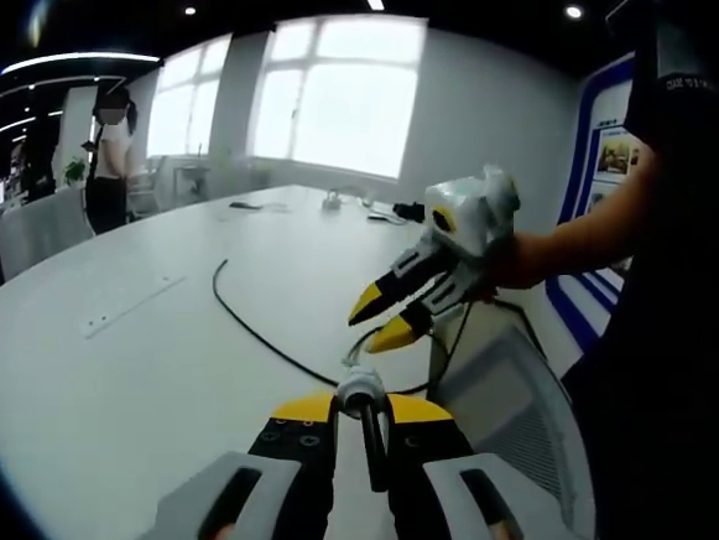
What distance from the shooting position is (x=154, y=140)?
9.588ft

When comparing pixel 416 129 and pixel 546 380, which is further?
pixel 416 129

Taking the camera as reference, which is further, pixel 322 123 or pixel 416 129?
pixel 322 123

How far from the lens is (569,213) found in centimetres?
153.3

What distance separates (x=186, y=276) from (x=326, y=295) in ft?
1.158

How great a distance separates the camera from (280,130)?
247.5 cm

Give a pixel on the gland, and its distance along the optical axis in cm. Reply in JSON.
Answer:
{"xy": [358, 387], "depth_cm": 11.1}

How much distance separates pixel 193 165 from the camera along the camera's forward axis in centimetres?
280.2

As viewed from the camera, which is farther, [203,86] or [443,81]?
[203,86]

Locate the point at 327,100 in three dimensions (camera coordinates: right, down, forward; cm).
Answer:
(-31.9, -168.2, 221.0)

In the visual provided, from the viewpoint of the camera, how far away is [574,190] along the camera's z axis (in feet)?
4.802

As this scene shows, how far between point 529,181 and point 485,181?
2.254m

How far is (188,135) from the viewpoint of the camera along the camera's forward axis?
2768 mm

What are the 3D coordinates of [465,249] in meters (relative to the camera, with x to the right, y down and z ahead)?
(0.094, -0.019, 0.219)

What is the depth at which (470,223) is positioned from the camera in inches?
7.67

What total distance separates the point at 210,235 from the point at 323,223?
51.0cm

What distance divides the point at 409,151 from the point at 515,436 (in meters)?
2.309

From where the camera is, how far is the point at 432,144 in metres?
2.047
